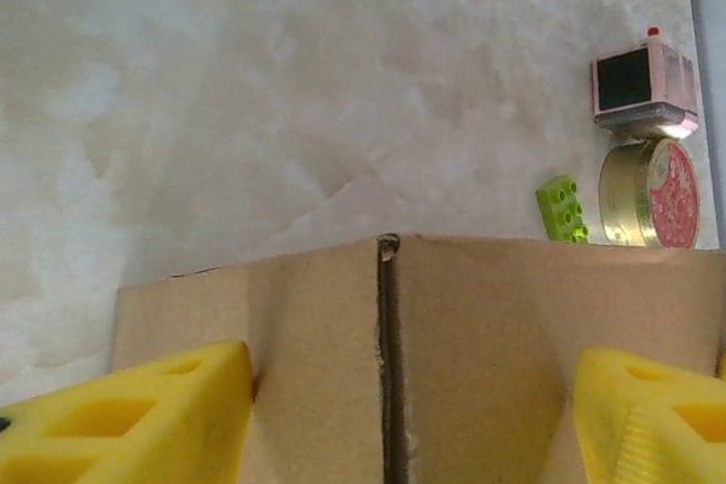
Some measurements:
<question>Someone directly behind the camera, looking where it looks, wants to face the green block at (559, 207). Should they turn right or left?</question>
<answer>right</answer>
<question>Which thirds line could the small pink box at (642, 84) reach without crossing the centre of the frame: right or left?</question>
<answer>right</answer>
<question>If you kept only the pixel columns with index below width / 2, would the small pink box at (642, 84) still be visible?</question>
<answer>no</answer>
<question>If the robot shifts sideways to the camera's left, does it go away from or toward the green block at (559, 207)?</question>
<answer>away from</answer>
